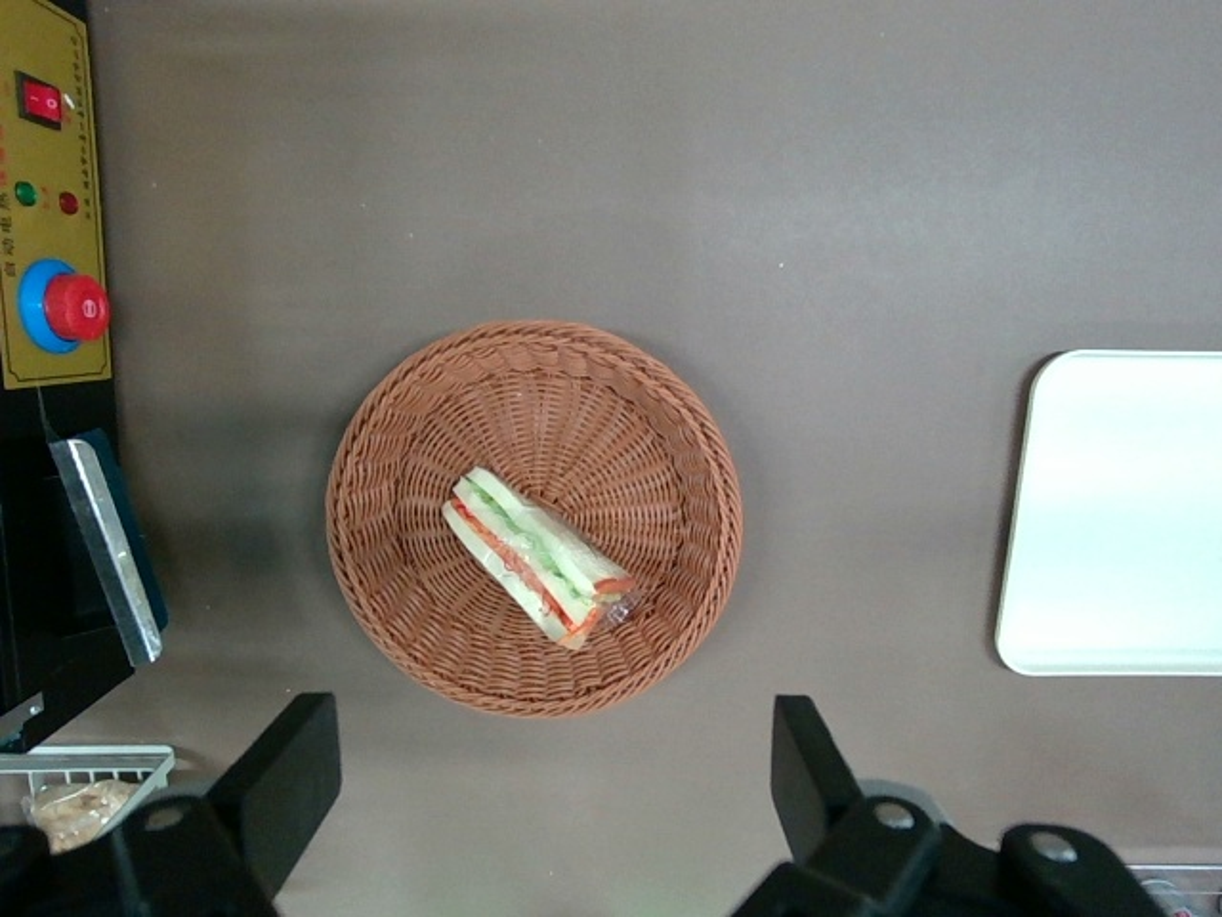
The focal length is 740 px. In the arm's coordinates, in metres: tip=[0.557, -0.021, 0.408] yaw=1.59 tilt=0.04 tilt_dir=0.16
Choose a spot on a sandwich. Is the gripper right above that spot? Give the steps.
Sandwich: at (539, 558)
Where the gripper would land: (593, 433)
Error right in the image ≈ -0.035 m
Error up in the image ≈ -0.069 m
Image right, in the arm's axes = (cos(yaw), sin(yaw)) = (cos(1.59), sin(1.59)) = (-0.019, 1.000)
Image up, in the arm's axes = (-sin(yaw), cos(yaw)) = (-1.000, -0.019)
Move = error right × image right + error up × image up = -0.035 × (-0.019, 1.000) + (-0.069) × (-1.000, -0.019) = (0.070, -0.034) m
Target = tip + move = (0.557, -0.021) + (0.070, -0.034) = (0.627, -0.055) m
Length of the move = √(0.070² + (-0.034)²) = 0.078 m
Lined up (within 0.02 m)? 0.078 ≥ 0.02, so no
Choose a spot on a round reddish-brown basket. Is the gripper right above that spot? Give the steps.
Round reddish-brown basket: at (384, 575)
Where the gripper would land: (593, 433)
Error right in the image ≈ -0.158 m
Error up in the image ≈ -0.103 m
Image right, in the arm's axes = (cos(yaw), sin(yaw)) = (cos(1.59), sin(1.59)) = (-0.019, 1.000)
Image up, in the arm's axes = (-sin(yaw), cos(yaw)) = (-1.000, -0.019)
Move = error right × image right + error up × image up = -0.158 × (-0.019, 1.000) + (-0.103) × (-1.000, -0.019) = (0.106, -0.156) m
Target = tip + move = (0.557, -0.021) + (0.106, -0.156) = (0.663, -0.177) m
Length of the move = √(0.106² + (-0.156)²) = 0.189 m
Lined up (within 0.02 m)? 0.189 ≥ 0.02, so no
